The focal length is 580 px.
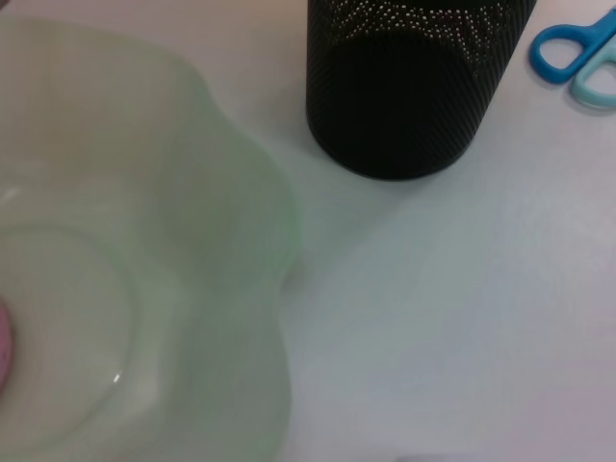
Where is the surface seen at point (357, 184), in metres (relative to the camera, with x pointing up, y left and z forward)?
(0.022, -0.025, 0.260)

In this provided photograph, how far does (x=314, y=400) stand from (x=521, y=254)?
0.344 ft

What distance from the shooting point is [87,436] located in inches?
8.36

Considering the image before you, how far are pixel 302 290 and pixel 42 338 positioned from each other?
102mm

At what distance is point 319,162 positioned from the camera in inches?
10.43

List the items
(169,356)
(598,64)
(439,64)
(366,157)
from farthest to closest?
(598,64) > (366,157) > (169,356) > (439,64)

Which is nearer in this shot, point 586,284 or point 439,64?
point 439,64

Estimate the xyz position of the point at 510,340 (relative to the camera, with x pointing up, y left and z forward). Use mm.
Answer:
(-41, -81, 229)

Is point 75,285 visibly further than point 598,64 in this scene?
No

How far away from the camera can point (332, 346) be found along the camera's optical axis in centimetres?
22.8

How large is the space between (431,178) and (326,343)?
3.49 inches

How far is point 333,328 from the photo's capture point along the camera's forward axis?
231 mm

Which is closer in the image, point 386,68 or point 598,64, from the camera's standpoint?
point 386,68

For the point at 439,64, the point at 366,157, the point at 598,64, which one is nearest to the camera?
the point at 439,64

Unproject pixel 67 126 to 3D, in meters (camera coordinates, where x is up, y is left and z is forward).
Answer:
(0.044, 0.095, 0.240)

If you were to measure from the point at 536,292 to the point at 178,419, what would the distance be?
14.7 centimetres

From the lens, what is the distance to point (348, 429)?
0.705 feet

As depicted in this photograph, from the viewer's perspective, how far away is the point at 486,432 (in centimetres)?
21.4

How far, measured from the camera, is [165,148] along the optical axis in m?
0.23

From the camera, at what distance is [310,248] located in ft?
0.81

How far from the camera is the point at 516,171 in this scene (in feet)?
0.86

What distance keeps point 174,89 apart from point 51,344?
10.8 centimetres

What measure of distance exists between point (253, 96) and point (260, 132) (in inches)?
0.82
